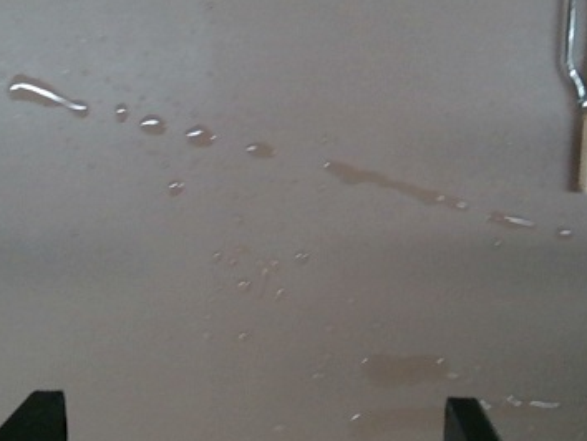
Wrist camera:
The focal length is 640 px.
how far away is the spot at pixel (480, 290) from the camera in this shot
49.5 cm

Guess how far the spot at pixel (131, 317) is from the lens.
51.2 cm

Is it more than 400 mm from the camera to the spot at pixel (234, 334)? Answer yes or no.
Yes

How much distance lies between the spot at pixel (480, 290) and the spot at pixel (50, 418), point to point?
40.4 cm

